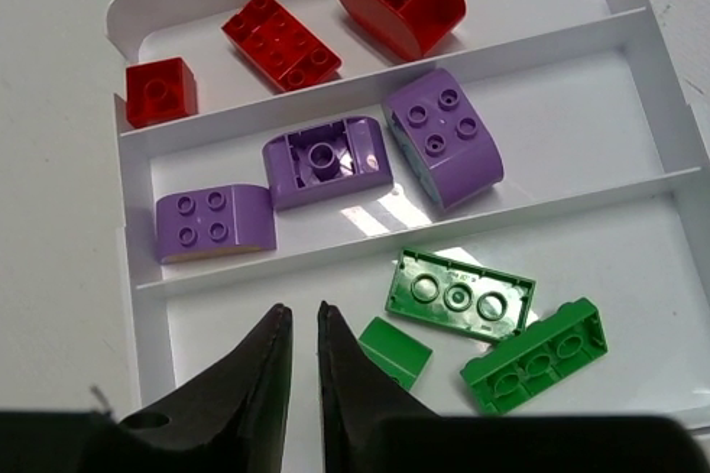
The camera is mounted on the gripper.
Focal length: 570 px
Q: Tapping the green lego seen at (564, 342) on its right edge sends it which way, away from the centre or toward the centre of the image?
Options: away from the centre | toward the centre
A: toward the centre
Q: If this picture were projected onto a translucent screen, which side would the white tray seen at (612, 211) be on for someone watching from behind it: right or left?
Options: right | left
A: left
